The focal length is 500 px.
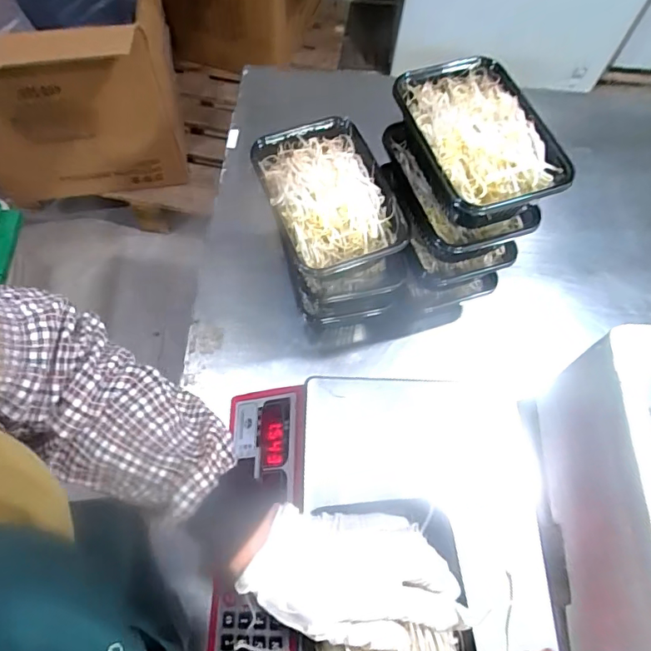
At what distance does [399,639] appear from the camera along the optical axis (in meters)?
0.33

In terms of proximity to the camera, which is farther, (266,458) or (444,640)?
(266,458)

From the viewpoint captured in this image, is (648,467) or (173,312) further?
(173,312)

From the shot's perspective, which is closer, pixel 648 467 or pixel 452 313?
pixel 648 467

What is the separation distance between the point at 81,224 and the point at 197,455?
5.125 feet

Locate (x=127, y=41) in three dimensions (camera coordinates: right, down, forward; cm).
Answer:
(-39.5, -56.8, 99.1)

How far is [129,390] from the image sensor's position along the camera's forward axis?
13.69 inches

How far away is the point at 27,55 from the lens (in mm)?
966

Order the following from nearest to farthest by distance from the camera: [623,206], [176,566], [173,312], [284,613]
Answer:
[284,613]
[176,566]
[623,206]
[173,312]

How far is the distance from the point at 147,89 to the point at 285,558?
1.25m

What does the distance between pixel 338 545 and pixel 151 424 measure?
15.5cm

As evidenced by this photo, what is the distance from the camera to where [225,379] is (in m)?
0.62

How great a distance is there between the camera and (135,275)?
5.129 ft

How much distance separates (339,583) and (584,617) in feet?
1.00

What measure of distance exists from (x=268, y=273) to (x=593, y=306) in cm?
46.9

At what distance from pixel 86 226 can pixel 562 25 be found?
180.5 cm

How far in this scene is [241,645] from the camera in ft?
1.47

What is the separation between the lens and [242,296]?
68.1cm

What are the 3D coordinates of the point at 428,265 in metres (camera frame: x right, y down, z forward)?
(0.120, -0.070, 0.577)

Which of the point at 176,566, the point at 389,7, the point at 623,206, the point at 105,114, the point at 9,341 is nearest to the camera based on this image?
the point at 9,341

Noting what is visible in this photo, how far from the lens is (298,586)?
1.077ft

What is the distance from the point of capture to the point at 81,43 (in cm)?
96.8

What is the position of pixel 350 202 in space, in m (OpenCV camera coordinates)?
(0.026, -0.124, 0.503)
